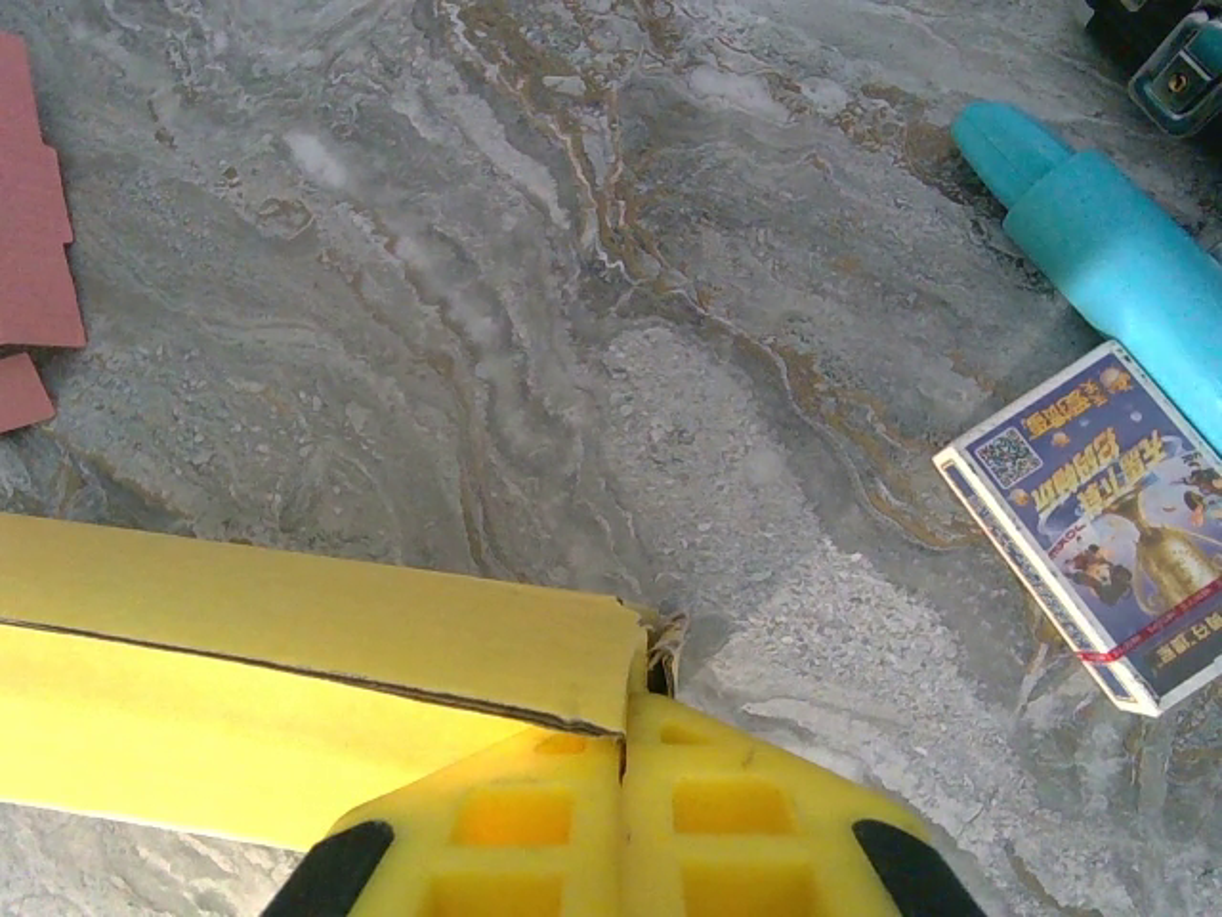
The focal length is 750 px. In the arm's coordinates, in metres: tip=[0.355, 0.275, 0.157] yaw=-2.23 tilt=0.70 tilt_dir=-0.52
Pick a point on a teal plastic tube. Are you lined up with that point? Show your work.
Teal plastic tube: at (1108, 239)
Where the gripper would land if it went straight down: (675, 688)
Offset right in the image ≈ 0.131 m
Offset up in the image ≈ 0.122 m
Image right, in the arm's axes = (cos(yaw), sin(yaw)) = (cos(-2.23), sin(-2.23)) = (-0.612, -0.790)
Image up, in the arm's axes = (-sin(yaw), cos(yaw)) = (0.790, -0.612)
Move = offset right × image right + offset up × image up = 0.131 × (-0.612, -0.790) + 0.122 × (0.790, -0.612) = (0.016, -0.178) m
Target = tip + move = (0.355, 0.275) + (0.016, -0.178) = (0.371, 0.097) m
Distance to move = √(0.016² + (-0.178)²) = 0.179 m
Lined up (within 0.02 m)? 0.179 ≥ 0.02, so no
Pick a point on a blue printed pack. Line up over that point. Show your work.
Blue printed pack: at (1089, 526)
Where the gripper would land if it went straight down: (675, 688)
Offset right in the image ≈ 0.118 m
Offset up in the image ≈ 0.042 m
Image right, in the arm's axes = (cos(yaw), sin(yaw)) = (cos(-2.23), sin(-2.23)) = (-0.612, -0.790)
Image up, in the arm's axes = (-sin(yaw), cos(yaw)) = (0.790, -0.612)
Move = offset right × image right + offset up × image up = 0.118 × (-0.612, -0.790) + 0.042 × (0.790, -0.612) = (-0.039, -0.119) m
Target = tip + move = (0.355, 0.275) + (-0.039, -0.119) = (0.316, 0.156) m
Distance to move = √((-0.039)² + (-0.119)²) = 0.125 m
Already lined up (within 0.02 m)? 0.125 ≥ 0.02, so no
